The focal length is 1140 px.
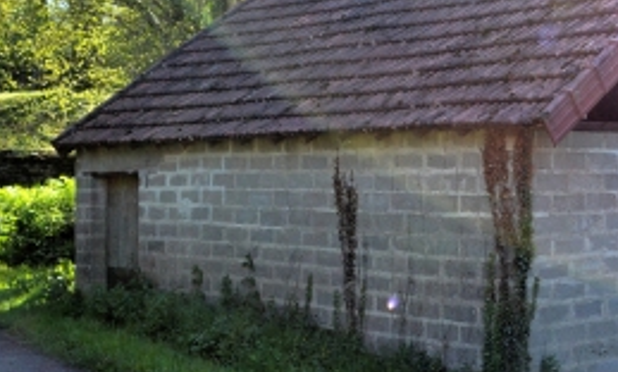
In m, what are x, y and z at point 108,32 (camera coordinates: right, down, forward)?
(-3.93, -3.06, 23.29)

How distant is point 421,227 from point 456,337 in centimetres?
104

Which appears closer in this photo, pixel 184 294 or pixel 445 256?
pixel 445 256

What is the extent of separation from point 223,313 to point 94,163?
3.69 m

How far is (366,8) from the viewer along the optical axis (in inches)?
520

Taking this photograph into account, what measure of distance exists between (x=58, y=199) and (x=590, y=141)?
36.6 feet

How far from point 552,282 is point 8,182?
1960cm

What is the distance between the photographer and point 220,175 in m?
12.6

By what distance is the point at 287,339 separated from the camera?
10.9m

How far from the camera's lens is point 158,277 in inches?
538

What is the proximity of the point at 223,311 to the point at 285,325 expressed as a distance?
84 centimetres

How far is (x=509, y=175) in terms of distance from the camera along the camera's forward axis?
926cm

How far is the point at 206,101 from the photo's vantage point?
43.3 feet

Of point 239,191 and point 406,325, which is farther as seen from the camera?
point 239,191

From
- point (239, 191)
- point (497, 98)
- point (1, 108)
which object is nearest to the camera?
point (497, 98)

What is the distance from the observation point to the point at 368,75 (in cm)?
1126

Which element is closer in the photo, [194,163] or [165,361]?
[165,361]

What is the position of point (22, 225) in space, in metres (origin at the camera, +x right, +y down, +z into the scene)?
(-4.37, 0.60, 18.42)

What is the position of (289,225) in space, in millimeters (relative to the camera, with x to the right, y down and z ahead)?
(-181, 395, 11627)

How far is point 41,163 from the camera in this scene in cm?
2652

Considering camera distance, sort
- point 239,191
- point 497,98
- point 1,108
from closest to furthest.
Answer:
point 497,98 < point 239,191 < point 1,108

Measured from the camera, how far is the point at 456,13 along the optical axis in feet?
37.9

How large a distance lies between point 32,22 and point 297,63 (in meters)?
12.3
